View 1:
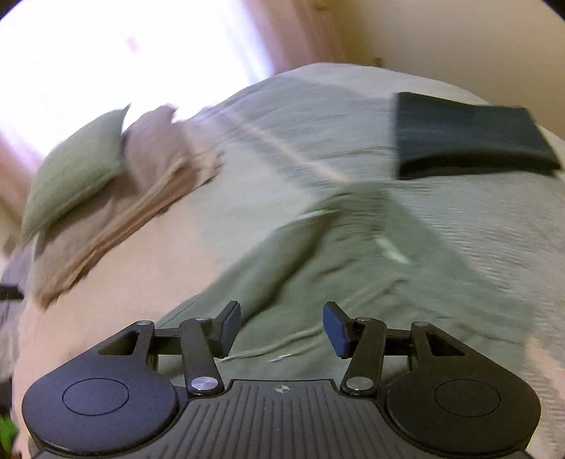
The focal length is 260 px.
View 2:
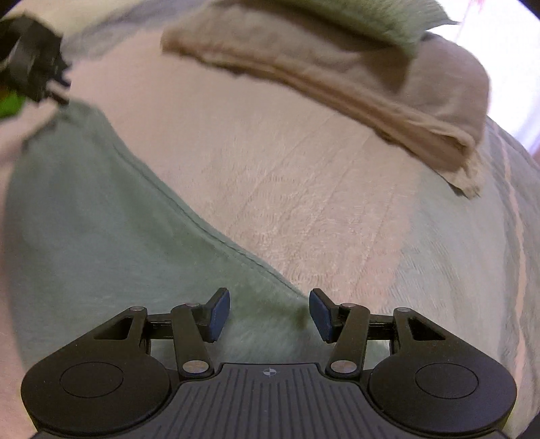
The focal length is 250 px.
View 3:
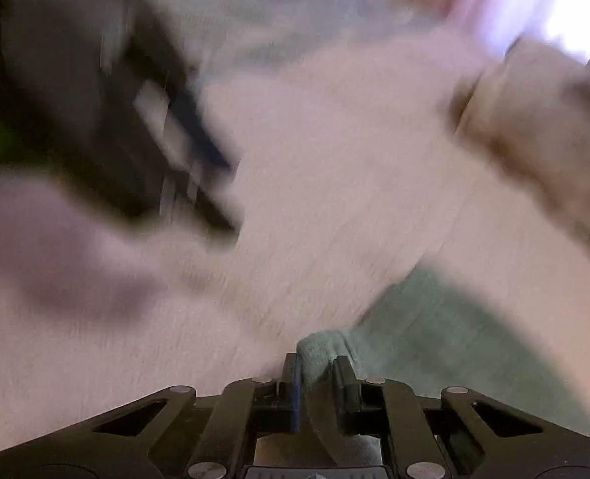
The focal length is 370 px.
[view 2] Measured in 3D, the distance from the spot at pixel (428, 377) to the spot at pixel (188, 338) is 0.069m.
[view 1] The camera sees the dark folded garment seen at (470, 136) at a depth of 0.365m.
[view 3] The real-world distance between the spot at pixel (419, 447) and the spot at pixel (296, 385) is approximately 0.048m.
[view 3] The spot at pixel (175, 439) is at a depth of 0.068m.
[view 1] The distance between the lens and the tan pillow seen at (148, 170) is 0.605m.
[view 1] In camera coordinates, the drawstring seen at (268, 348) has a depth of 0.306m.
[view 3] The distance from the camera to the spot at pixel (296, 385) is 0.101m.
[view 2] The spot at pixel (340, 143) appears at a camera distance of 0.269m.
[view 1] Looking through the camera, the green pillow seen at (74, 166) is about 0.535m away.
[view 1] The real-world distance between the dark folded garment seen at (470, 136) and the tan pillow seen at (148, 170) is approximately 0.731m.
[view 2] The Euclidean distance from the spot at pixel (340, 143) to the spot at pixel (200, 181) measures 0.164m.
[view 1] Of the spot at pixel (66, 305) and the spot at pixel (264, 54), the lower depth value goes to the spot at pixel (66, 305).
